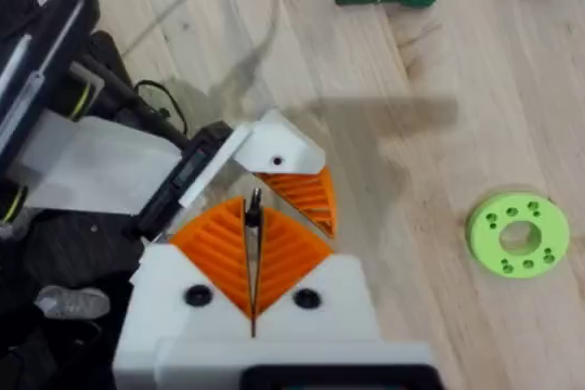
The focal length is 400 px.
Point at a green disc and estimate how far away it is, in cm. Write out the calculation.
Position in the image: (523, 258)
Endpoints: (517, 192), (517, 277)
Apparent span = 277 - 192 = 85 px
Actual span ≈ 8.9 cm
Distance = focal length · actual span / apparent span = 400 · 8.9 / 85 = 41.9 cm
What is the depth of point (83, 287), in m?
1.661
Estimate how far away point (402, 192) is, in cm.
43.2
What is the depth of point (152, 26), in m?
0.454
